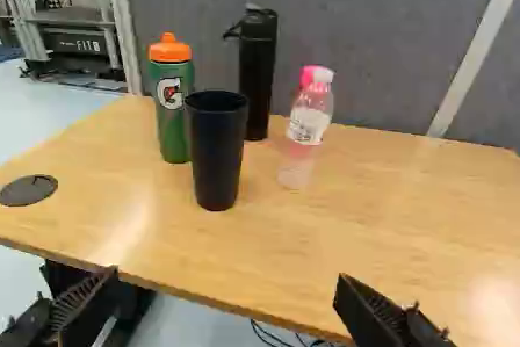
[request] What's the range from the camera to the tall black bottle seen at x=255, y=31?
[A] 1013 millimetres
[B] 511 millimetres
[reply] B
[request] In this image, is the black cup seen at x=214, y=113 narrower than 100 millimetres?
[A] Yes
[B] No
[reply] A
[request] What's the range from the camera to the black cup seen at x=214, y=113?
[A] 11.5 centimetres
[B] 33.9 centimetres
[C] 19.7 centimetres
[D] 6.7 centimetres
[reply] B
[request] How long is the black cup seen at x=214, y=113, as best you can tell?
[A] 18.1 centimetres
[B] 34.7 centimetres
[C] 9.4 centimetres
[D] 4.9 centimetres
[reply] A
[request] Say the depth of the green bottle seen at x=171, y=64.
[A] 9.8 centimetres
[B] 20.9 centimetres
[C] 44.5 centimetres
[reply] C
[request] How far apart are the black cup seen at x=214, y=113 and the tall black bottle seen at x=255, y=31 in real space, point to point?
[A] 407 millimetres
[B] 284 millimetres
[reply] B
